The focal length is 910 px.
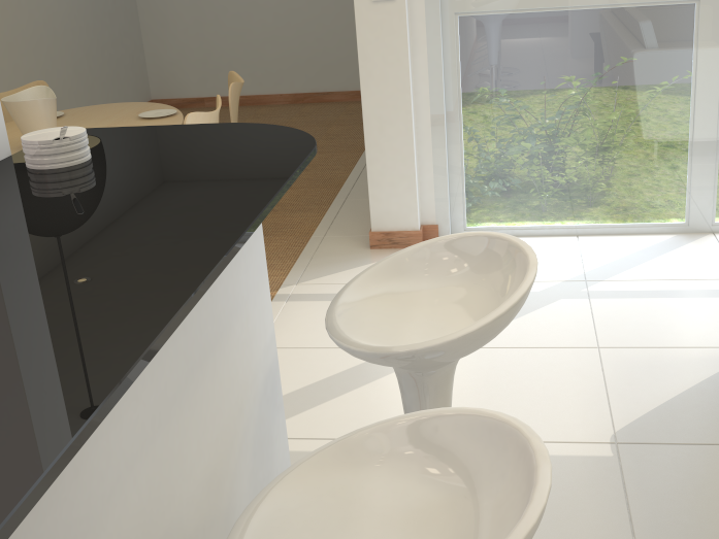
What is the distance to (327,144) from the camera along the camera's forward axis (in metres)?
7.27

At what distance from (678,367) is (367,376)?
118 cm

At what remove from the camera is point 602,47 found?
449cm

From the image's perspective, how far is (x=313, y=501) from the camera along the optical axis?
1.33 meters

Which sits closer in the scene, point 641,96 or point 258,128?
point 258,128

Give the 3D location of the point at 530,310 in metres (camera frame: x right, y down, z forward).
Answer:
(0.76, 0.18, 4.01)

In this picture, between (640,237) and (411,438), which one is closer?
(411,438)

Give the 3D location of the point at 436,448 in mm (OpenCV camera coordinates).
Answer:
(116, 267, 1365)

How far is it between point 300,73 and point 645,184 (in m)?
4.88

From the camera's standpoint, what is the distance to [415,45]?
15.0ft

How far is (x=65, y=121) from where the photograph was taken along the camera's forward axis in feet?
16.8

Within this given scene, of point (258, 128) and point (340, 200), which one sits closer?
point (258, 128)

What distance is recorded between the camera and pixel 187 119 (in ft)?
13.6

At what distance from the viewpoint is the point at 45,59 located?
720 cm

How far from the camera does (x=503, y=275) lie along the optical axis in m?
1.92

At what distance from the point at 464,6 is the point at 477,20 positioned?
92 mm

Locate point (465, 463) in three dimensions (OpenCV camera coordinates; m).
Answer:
(0.15, 0.28, 1.33)

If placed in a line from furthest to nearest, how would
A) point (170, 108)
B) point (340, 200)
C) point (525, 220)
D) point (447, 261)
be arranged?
point (340, 200) > point (170, 108) > point (525, 220) > point (447, 261)

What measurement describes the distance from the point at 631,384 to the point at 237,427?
1.99 metres

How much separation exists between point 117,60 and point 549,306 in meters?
5.78

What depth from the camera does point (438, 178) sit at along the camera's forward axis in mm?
4810

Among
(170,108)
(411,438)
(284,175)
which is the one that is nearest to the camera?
(411,438)

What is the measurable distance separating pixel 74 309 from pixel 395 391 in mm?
2297
